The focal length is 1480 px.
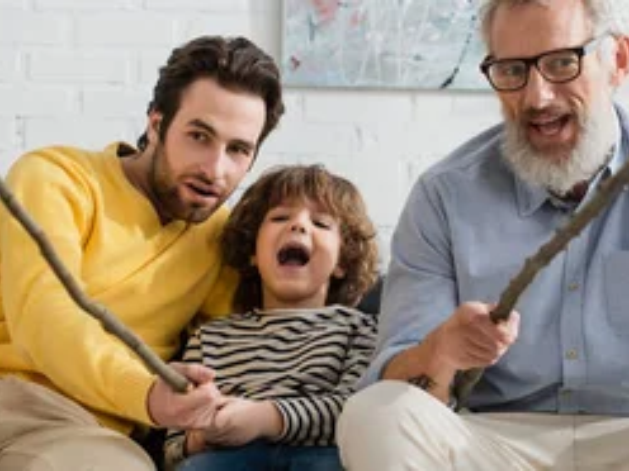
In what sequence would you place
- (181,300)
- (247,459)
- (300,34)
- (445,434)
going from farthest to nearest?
(300,34) > (181,300) > (247,459) > (445,434)

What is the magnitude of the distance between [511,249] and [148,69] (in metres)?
1.88

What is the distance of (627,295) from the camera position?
1510mm

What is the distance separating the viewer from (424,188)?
163cm

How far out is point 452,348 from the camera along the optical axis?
1143mm

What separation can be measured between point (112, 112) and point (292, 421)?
1833 mm

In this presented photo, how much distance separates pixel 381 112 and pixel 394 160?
0.37ft

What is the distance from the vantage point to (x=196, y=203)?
5.87 feet

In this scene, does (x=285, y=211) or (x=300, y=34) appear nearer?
(x=285, y=211)

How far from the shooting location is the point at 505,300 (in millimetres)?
511

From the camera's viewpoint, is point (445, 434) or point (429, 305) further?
point (429, 305)

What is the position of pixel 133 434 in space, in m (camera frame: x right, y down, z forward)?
(-0.22, 0.24, 1.76)

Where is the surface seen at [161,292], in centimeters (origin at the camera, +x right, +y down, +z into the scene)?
(-18, 7, 177)

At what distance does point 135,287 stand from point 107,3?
1665mm

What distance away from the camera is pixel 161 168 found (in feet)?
6.01

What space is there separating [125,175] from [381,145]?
57.6 inches

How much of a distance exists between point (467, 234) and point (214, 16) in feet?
6.09

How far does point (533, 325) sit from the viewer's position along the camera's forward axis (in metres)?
1.52

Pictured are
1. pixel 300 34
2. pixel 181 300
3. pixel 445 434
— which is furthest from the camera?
pixel 300 34

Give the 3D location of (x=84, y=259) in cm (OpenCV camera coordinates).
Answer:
(-28, 3, 179)

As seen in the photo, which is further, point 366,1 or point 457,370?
point 366,1

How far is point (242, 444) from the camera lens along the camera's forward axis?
4.99 feet

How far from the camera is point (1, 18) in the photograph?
3.29 meters
